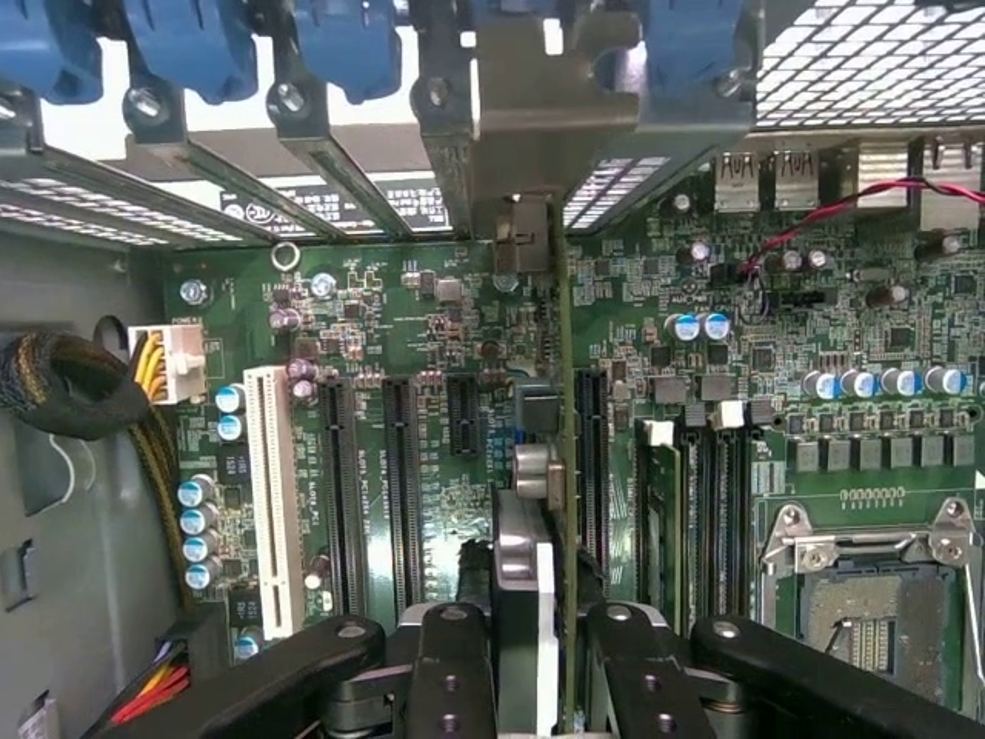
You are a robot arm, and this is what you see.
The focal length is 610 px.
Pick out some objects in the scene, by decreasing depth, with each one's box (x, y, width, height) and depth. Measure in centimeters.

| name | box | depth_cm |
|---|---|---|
| green motherboard | [166, 199, 819, 515] | 19.7 |
| white power connector | [128, 323, 78, 82] | 18.0 |
| red wire | [111, 667, 78, 58] | 17.9 |
| red wire | [740, 180, 245, 93] | 15.3 |
| black cable bundle | [0, 333, 191, 274] | 13.8 |
| blue plastic latch | [294, 0, 108, 105] | 7.4 |
| blue plastic latch | [637, 0, 106, 97] | 7.4 |
| blue plastic latch | [0, 0, 103, 105] | 7.2 |
| blue plastic latch | [125, 0, 134, 105] | 7.2 |

